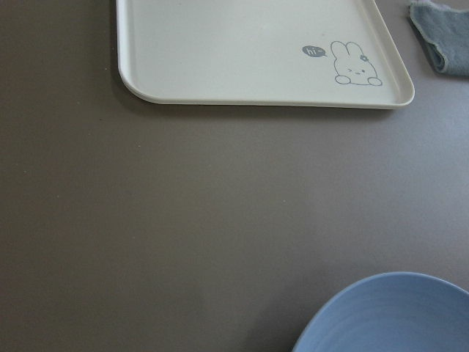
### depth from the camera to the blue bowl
Approximately 25.9 centimeters

